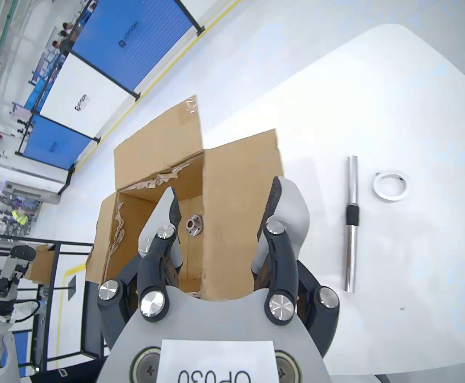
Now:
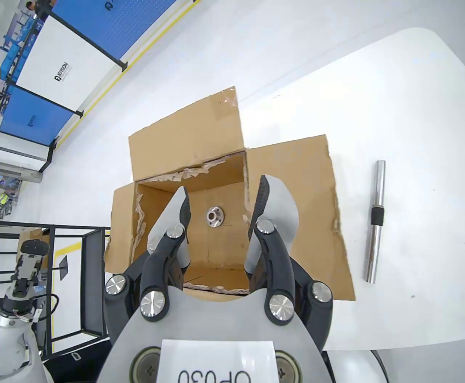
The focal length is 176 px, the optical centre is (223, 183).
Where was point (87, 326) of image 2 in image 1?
[86, 348]
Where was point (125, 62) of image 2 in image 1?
[138, 93]
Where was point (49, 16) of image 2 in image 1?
[69, 53]
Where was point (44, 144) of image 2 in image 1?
[63, 168]
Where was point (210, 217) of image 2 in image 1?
[189, 225]
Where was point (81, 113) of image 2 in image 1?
[98, 139]
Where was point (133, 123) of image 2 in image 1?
hidden
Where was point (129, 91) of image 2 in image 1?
[141, 118]
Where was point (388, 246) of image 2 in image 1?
[367, 249]
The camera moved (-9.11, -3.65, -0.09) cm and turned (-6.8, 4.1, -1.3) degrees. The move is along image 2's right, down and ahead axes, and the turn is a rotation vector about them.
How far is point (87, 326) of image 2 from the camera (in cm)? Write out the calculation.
In image 1: (86, 348)
Lens distortion: too large to triangulate
Estimated depth ≈ 117.5 cm
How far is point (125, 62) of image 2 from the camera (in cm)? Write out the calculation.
In image 1: (138, 93)
Lens distortion: small
Without the rotation = (138, 93) rotated by (6.8, -4.1, 1.3) degrees = (117, 58)
Parallax in x = 117 − 125 = -8 px, too small to triangulate
Estimated depth ≈ 258.7 cm
